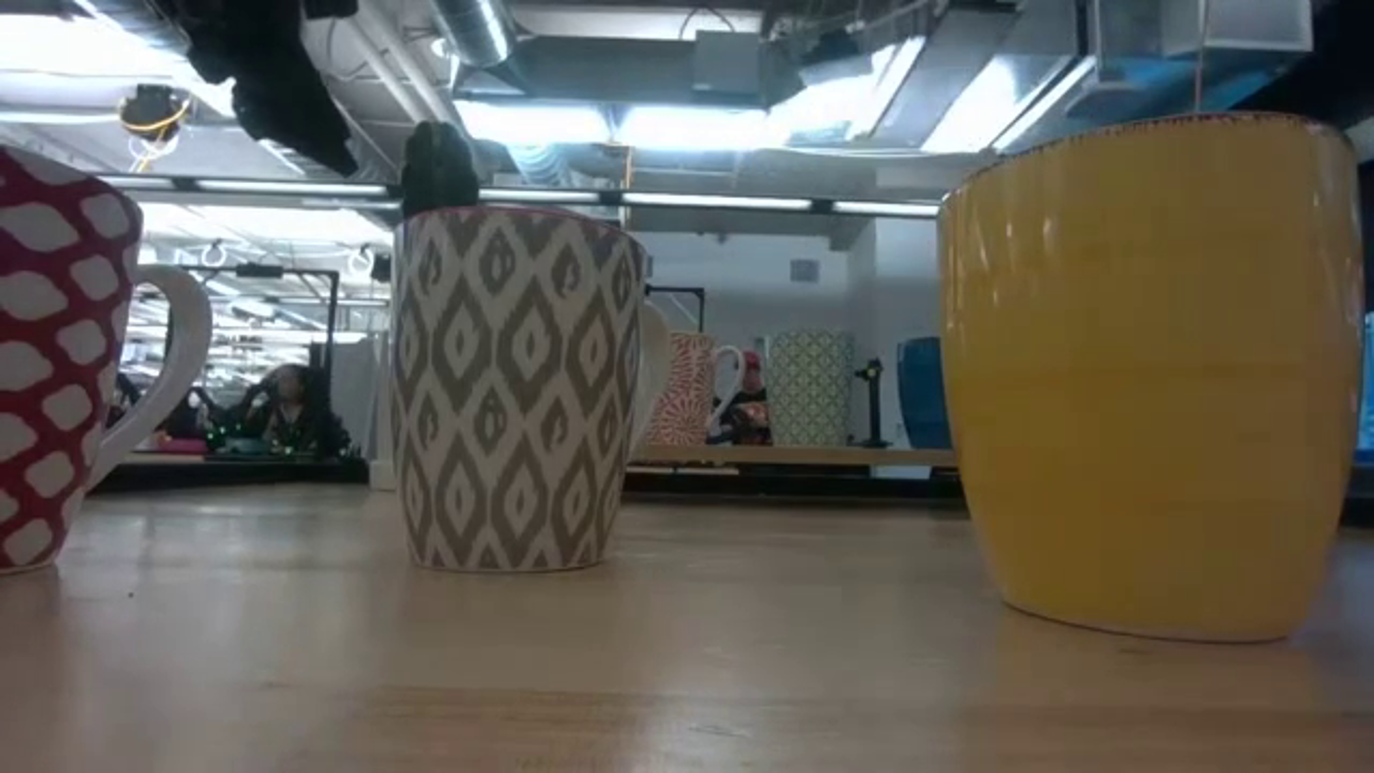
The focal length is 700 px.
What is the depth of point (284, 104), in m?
0.408
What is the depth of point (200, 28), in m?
0.410
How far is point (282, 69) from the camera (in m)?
0.408
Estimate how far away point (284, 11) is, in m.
0.399
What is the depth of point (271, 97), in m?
0.408
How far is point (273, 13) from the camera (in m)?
0.394
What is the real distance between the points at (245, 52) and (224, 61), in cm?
1.3
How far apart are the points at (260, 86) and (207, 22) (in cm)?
5.6
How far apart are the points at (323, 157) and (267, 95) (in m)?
0.061
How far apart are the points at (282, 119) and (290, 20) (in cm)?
8.0
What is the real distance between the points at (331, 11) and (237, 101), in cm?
9.1
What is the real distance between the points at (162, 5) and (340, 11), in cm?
10.1
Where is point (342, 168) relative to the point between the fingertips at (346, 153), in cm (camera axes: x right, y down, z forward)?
-1.2, 0.4, 1.9
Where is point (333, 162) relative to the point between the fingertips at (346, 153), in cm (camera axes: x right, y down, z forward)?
-1.7, 0.0, 1.8
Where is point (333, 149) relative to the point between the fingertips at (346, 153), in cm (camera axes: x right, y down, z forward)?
-1.8, -0.9, 1.9
